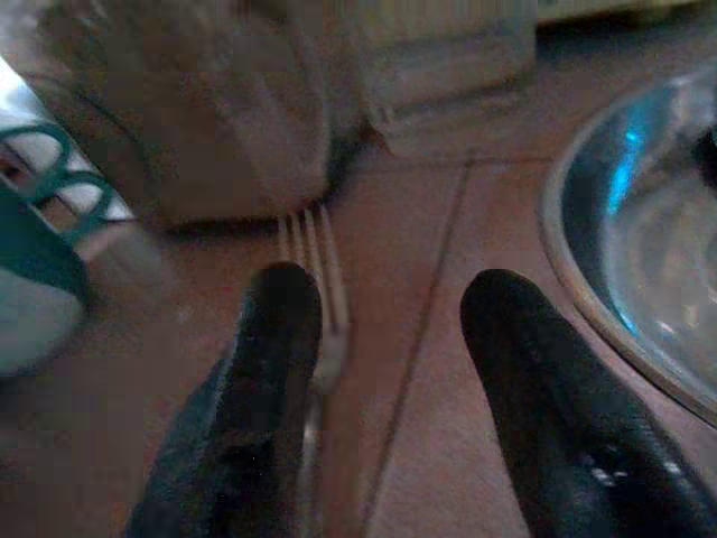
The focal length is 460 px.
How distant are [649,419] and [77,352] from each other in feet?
0.670

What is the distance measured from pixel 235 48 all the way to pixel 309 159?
0.050m

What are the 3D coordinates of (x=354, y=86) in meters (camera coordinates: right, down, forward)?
(-0.004, -0.084, 0.206)

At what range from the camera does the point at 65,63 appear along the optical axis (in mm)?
166

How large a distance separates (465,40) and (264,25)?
0.101 meters

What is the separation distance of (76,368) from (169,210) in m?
0.079

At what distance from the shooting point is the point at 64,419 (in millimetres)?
164

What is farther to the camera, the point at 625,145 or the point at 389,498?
the point at 625,145

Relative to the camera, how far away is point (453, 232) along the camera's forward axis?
6.82 inches

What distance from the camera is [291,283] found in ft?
0.300

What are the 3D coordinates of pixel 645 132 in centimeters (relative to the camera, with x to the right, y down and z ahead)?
(8.9, -4.3, 14.2)

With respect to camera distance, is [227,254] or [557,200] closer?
[557,200]

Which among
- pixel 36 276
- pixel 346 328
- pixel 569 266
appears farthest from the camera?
pixel 36 276

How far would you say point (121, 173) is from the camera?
0.668ft

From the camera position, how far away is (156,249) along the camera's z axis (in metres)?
0.224

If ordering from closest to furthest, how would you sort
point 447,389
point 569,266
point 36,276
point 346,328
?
point 569,266
point 447,389
point 346,328
point 36,276

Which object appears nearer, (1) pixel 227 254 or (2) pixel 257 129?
(2) pixel 257 129

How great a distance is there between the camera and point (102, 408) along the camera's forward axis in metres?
0.163

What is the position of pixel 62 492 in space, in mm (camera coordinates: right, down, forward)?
(-97, 72, 143)

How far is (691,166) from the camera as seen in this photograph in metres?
0.141

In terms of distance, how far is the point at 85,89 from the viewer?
173 millimetres

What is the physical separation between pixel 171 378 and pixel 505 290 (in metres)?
0.128

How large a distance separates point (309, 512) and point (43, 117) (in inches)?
7.69
